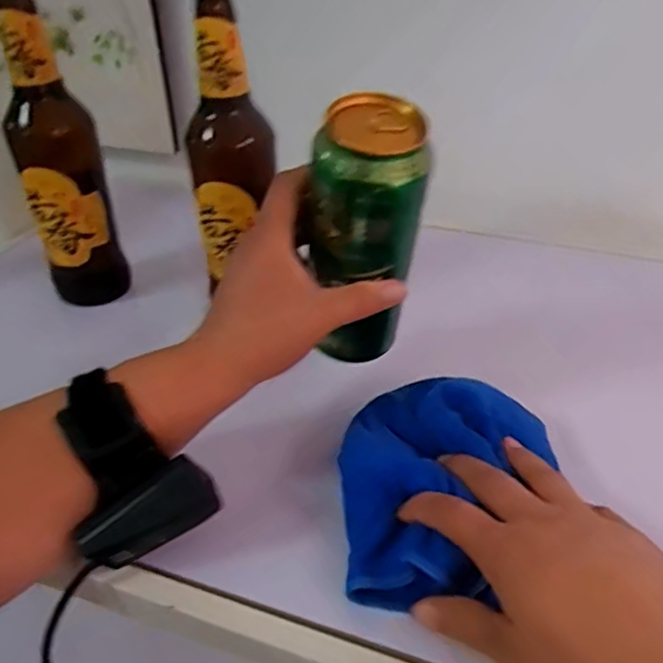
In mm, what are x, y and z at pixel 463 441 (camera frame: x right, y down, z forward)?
(77, 64, 365)

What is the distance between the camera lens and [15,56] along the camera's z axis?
1.603 feet

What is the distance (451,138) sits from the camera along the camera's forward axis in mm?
551

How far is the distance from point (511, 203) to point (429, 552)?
41.1 centimetres

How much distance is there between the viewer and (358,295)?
0.36 m

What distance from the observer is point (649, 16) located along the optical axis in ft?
1.71

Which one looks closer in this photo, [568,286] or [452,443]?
[452,443]

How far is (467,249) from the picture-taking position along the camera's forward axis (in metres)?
0.61

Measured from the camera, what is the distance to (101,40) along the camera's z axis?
0.75 meters

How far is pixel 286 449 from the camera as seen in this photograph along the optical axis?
427mm

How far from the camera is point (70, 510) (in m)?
0.33

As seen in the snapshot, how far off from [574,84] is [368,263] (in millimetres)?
316

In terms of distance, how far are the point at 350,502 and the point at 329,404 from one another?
104 millimetres

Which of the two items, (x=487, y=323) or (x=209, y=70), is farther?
(x=487, y=323)

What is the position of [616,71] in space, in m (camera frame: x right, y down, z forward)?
(0.245, -0.223, 0.550)

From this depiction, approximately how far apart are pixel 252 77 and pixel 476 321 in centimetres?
26.3

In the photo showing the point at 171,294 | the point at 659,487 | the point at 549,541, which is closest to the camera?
the point at 549,541

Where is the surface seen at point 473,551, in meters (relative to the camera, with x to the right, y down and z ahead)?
(0.067, 0.104, 0.291)

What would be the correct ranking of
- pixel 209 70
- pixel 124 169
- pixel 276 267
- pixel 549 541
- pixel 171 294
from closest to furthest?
pixel 549 541 < pixel 276 267 < pixel 209 70 < pixel 171 294 < pixel 124 169

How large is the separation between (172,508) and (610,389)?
14.59 inches

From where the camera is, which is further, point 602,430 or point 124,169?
point 124,169

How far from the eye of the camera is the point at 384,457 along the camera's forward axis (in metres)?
0.36

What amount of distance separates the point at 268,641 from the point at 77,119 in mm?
410
